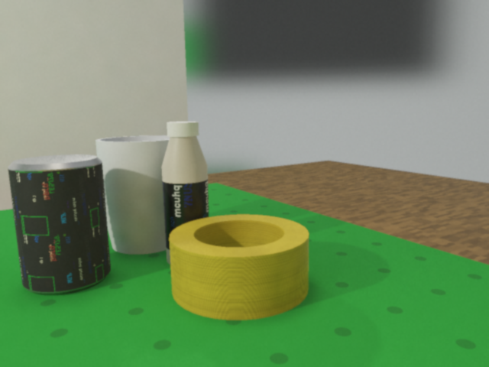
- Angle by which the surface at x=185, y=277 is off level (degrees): 90 degrees
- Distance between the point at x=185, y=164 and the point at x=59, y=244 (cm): 12.6 centimeters
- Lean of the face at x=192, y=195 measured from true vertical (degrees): 0 degrees
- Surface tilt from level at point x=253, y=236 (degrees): 90 degrees
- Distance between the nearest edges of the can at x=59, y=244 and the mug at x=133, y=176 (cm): 2.7 centimeters
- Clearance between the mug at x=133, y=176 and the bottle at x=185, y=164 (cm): 1.0 centimeters
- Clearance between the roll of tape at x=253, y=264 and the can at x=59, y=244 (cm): 6.3 centimeters
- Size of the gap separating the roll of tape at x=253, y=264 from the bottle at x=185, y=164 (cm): 0.6 centimeters
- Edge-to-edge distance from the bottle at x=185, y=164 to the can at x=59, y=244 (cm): 5.4 centimeters
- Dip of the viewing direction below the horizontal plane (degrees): 11 degrees
